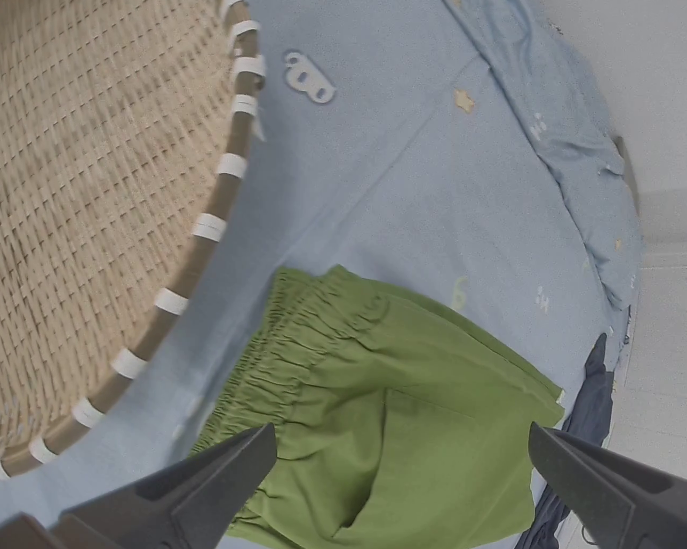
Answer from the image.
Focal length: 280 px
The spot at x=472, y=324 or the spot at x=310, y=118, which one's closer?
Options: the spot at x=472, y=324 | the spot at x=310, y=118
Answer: the spot at x=310, y=118
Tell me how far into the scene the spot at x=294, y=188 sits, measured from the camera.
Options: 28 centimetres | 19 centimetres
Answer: 19 centimetres
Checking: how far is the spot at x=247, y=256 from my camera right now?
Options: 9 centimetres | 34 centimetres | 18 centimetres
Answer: 18 centimetres
